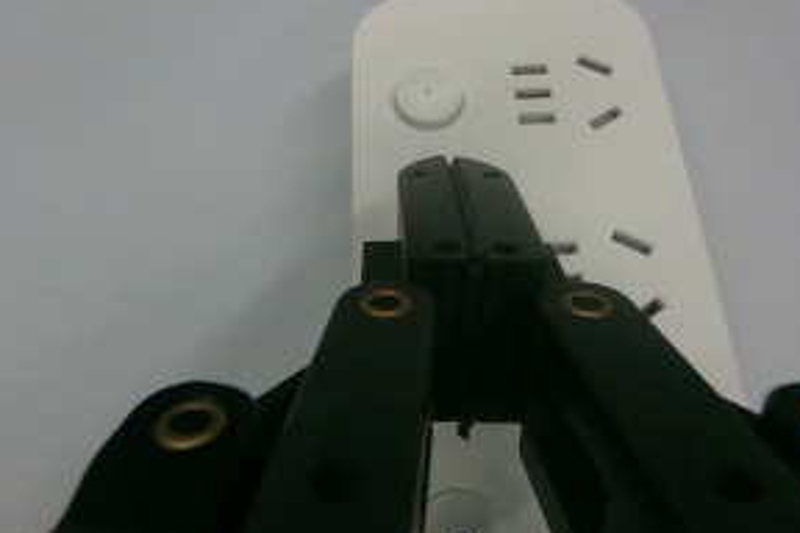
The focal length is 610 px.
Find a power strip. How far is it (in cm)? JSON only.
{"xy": [506, 76], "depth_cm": 13.4}
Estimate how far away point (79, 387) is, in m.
0.138
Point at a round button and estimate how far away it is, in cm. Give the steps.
Pixel: (429, 92)
Endpoints: (395, 98), (462, 98)
Apparent size = 462 − 395 = 67 px
Real size ≈ 1.4 cm
Distance from the camera = focal length × real size ÷ apparent size = 610 × 1.4 ÷ 67 = 12.7 cm
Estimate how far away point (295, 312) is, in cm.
14.3
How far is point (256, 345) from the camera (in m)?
0.140
